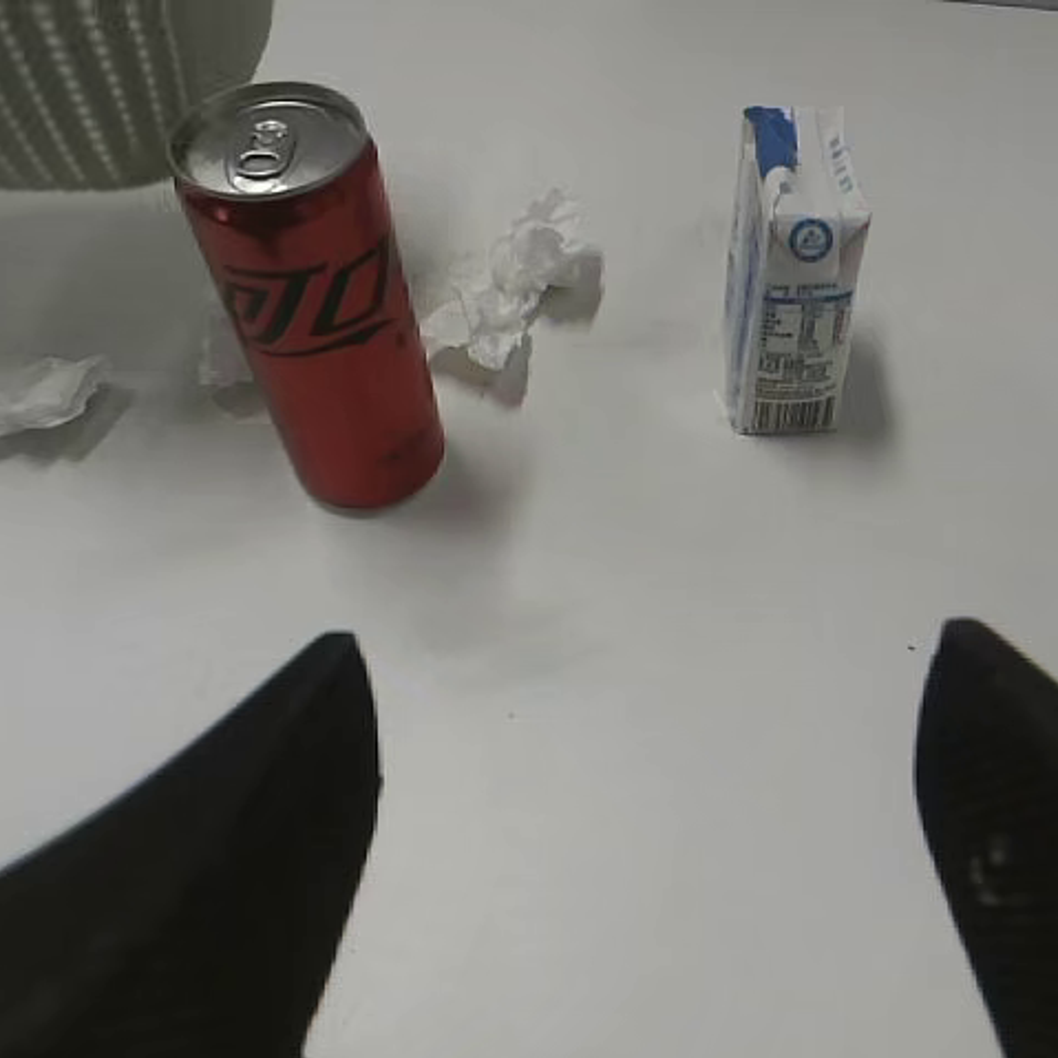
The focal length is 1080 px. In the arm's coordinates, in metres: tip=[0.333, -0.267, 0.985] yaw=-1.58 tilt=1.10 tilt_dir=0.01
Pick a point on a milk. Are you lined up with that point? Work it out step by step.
Milk: pixel (794, 274)
Spot straight below the gripper: below the picture
Gap right in the picture: about 0.045 m
Gap up in the picture: about 0.218 m
Picture right, in the arm's axes = (cos(yaw), sin(yaw)) = (cos(-1.58), sin(-1.58)) = (-0.009, -1.000)
Picture up, in the arm's axes = (-sin(yaw), cos(yaw)) = (1.000, -0.009)
Move = gap right * picture right + gap up * picture up = 0.045 * (-0.009, -1.000) + 0.218 * (1.000, -0.009) = (0.218, -0.047) m
New position = tip + move = (0.333, -0.267) + (0.218, -0.047) = (0.551, -0.314) m
Length of the move = sqrt(0.218^2 + (-0.047)^2) = 0.223 m
Lined up (within 0.02 m)? 0.223 >= 0.02, so no
